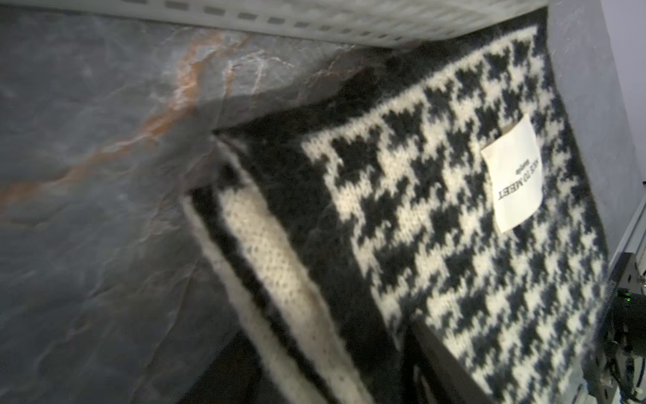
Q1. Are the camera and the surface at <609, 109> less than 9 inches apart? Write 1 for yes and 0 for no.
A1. 0

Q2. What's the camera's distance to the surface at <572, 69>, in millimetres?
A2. Approximately 285 millimetres.

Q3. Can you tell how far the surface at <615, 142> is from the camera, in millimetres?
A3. Approximately 339 millimetres.

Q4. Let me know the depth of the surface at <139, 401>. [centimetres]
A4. Approximately 8.3 centimetres.

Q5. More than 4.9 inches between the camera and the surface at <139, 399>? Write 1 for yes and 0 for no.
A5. 0

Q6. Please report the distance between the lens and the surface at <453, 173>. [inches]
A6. Approximately 4.7 inches.

